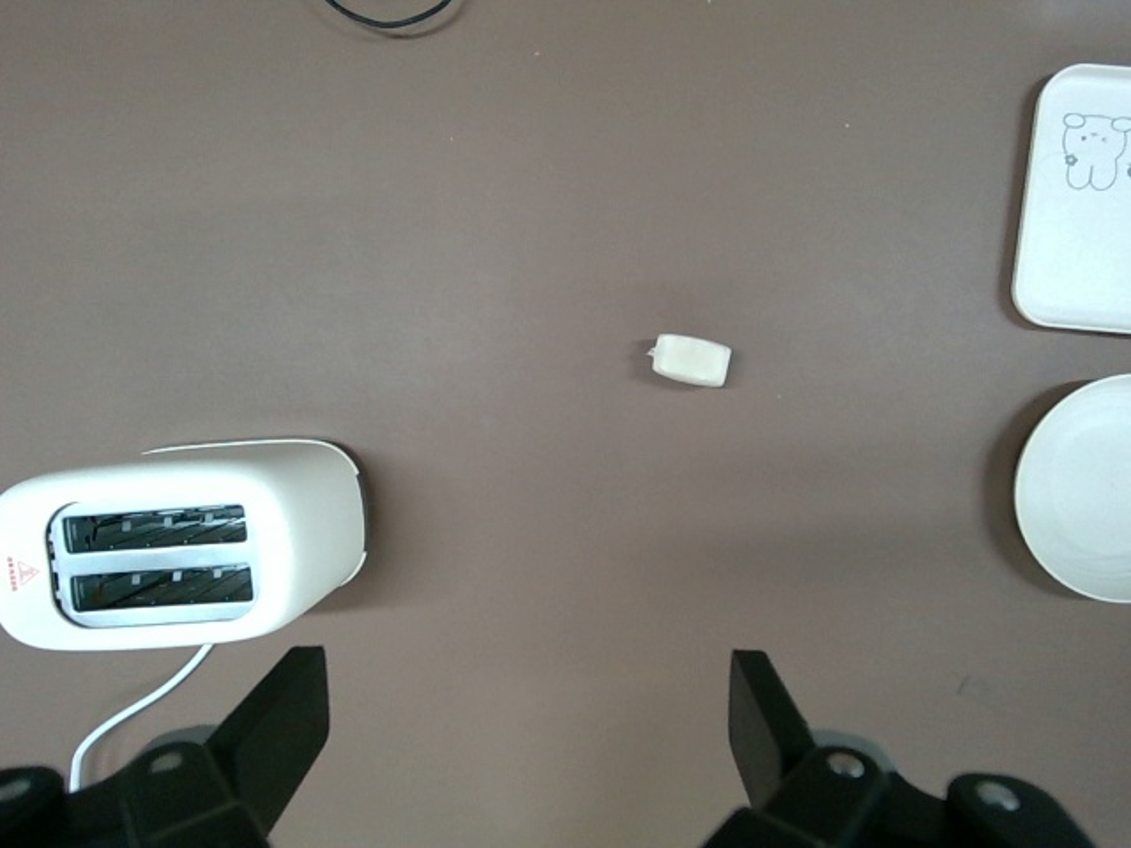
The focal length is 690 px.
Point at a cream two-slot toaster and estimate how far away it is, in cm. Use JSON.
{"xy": [179, 541], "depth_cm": 51.8}
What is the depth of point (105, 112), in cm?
59.8
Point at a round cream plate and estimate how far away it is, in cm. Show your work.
Position in the image: (1087, 495)
Endpoints: (1071, 393), (1071, 589)
Size in the image = 589 - 393 = 196 px
True size: about 17.2 cm
Depth = focal length * true size / size in the image = 690 * 17.2 / 196 = 60.6 cm
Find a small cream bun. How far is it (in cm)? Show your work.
Position in the image: (691, 359)
Endpoints: (647, 352), (729, 368)
Size in the image = sqrt((729 - 647)^2 + (368 - 352)^2) = 84 px
True size: about 6.9 cm
Depth = focal length * true size / size in the image = 690 * 6.9 / 84 = 56.7 cm
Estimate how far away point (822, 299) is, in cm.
59.9
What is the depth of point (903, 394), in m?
0.603
